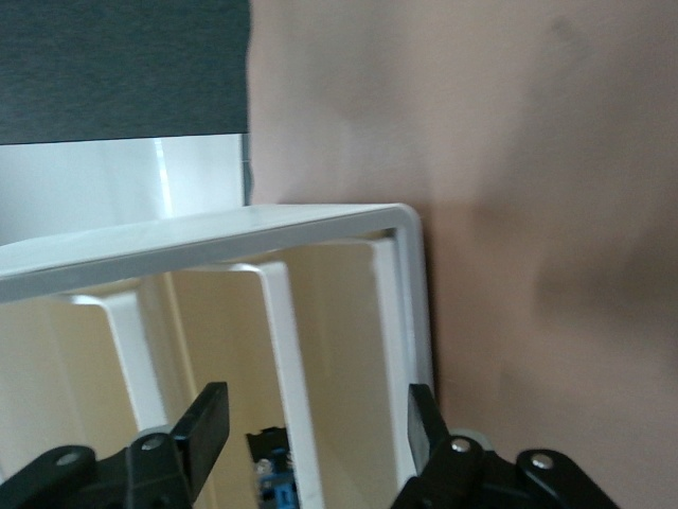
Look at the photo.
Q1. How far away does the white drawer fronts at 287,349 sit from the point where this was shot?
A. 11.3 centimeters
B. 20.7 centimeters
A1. B

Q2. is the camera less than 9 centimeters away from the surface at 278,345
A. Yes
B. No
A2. B

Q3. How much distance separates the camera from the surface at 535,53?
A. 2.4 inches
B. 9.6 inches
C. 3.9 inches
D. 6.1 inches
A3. D

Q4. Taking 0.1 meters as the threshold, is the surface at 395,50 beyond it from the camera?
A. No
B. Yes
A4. B

